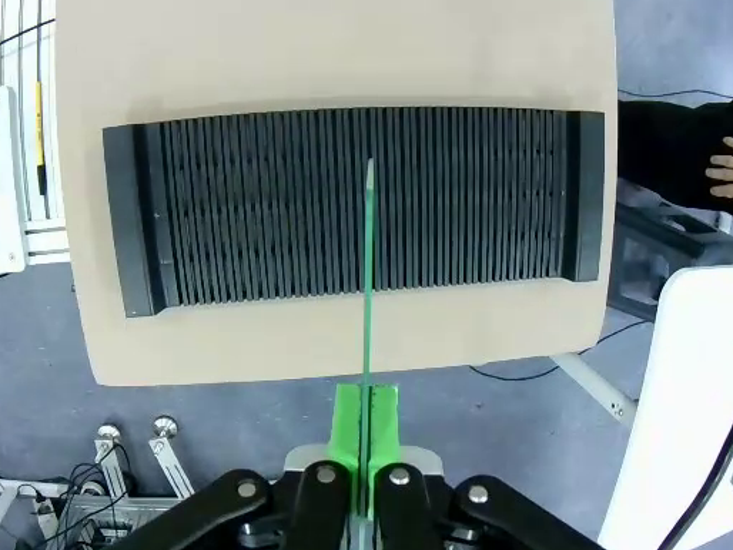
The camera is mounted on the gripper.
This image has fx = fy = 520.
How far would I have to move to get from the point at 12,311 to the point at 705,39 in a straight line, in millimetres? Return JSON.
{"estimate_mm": 2539}
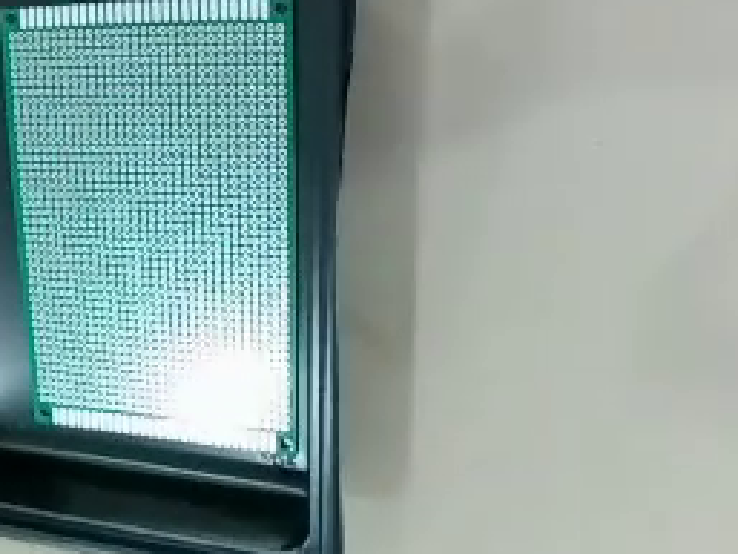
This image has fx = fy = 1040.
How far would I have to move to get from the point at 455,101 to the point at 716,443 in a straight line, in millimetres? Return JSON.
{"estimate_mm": 108}
